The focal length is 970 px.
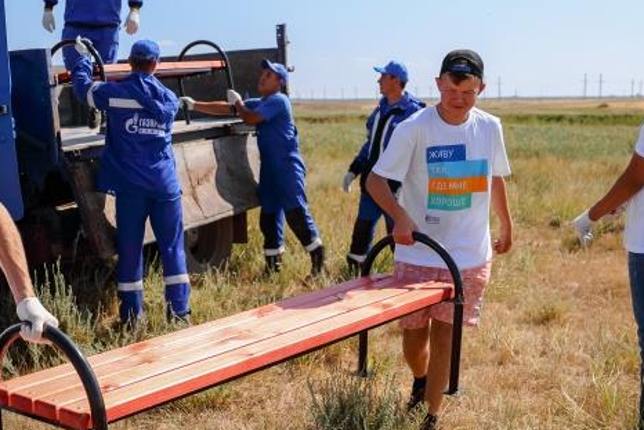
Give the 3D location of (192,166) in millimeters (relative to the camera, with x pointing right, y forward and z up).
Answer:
(-994, 7460, 369)

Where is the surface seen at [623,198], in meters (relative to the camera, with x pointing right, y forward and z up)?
(1.23, 4.14, 0.06)

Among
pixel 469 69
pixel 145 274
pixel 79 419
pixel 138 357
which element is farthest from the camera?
pixel 145 274

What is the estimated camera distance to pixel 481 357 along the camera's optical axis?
5988 mm

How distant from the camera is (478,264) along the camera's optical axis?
447 cm

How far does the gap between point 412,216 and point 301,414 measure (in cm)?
114

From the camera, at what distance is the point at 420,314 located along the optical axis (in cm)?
452

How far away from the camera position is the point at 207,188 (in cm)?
763

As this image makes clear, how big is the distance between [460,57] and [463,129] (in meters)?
0.31

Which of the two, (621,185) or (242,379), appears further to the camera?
(242,379)

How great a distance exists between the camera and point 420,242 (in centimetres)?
449

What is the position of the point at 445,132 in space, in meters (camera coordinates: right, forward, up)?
(0.53, 4.35, 0.35)

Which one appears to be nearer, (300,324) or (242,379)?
(300,324)

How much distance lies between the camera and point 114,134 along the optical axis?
606 cm

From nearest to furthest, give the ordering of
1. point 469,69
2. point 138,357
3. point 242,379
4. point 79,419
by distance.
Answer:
point 79,419 → point 138,357 → point 469,69 → point 242,379

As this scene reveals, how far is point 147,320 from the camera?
6277 millimetres

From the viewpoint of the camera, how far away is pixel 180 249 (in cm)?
636

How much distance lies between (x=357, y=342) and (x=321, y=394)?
1.43m

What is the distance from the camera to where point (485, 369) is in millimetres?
5738

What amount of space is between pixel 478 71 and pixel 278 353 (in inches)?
60.9

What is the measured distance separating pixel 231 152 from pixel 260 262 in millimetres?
1074

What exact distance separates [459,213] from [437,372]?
0.73 m

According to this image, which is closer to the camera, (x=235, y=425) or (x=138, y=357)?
(x=138, y=357)
